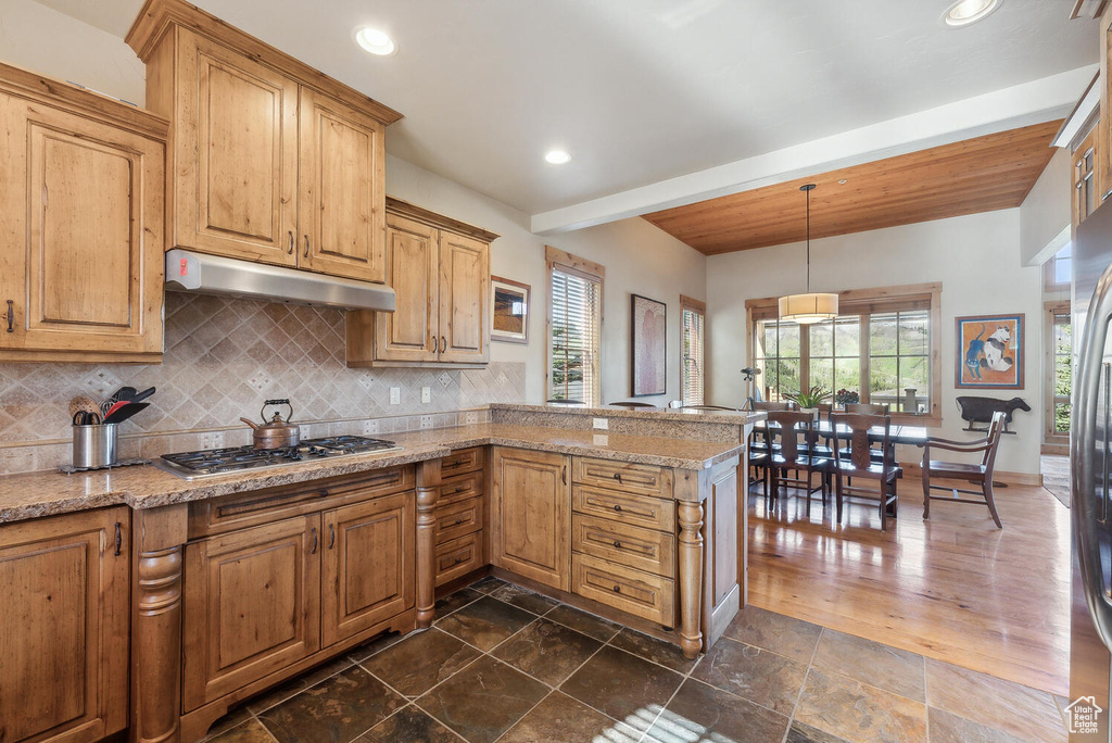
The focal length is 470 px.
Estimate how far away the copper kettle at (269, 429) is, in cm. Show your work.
Edges: (247, 424), (298, 425)
Actual size ≈ 24.2 cm
Apparent size = √((298 - 247)² + (425 - 424)²) = 51 px
Distance from the camera = focal length × actual size / apparent size = 470 × 24.2 / 51 = 223.0 cm
